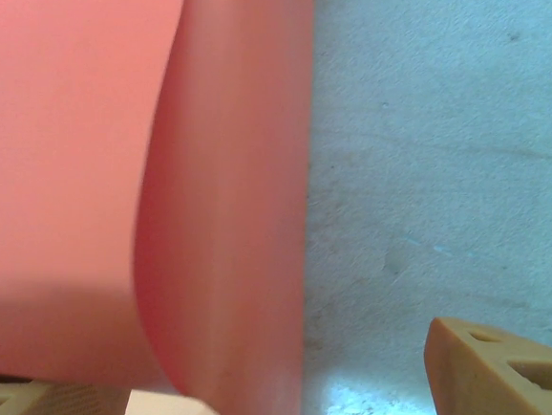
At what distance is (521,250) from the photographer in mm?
110

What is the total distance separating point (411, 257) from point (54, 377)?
97 millimetres

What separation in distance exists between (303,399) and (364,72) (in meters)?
0.110

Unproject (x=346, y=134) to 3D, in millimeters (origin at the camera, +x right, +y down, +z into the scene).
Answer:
(23, -24, 123)

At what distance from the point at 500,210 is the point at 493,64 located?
4.5 centimetres

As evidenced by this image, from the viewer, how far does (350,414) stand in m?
0.121

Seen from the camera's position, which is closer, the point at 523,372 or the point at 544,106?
the point at 523,372

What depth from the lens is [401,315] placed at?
118mm

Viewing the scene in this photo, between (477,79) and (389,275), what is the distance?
6.6 cm

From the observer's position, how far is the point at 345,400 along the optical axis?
122 millimetres

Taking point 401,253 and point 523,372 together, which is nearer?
point 523,372

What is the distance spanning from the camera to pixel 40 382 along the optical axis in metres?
0.064

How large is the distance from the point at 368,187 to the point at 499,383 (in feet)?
0.224

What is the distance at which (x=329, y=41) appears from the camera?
0.411ft

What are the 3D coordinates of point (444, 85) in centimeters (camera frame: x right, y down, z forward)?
(5.3, -3.8, 11.6)

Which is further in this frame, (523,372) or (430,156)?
(430,156)

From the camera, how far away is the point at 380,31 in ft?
0.398

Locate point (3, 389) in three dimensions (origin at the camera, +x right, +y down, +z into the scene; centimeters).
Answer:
(-4.5, 3.0, 6.3)

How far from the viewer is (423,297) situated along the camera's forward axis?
0.382 feet

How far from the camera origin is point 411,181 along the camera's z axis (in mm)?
118

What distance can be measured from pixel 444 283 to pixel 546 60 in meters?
0.073
